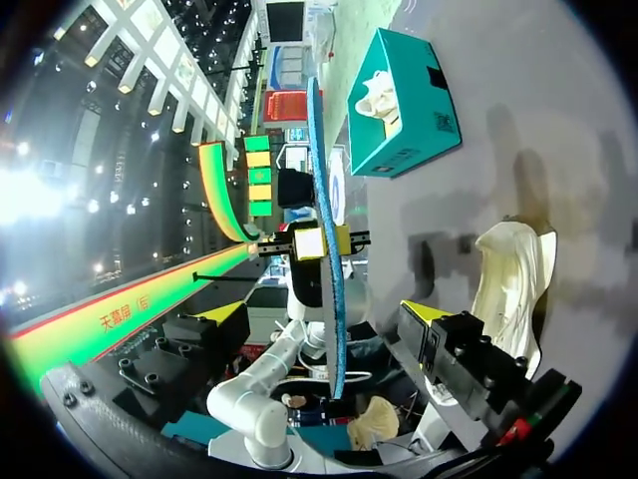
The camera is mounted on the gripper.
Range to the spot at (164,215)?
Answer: Approx. 17.2 feet.
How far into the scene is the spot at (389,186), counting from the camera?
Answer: Approx. 2.3 feet.
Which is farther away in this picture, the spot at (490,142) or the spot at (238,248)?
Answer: The spot at (238,248).
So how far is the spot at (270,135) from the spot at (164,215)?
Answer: Approx. 15.9 feet.
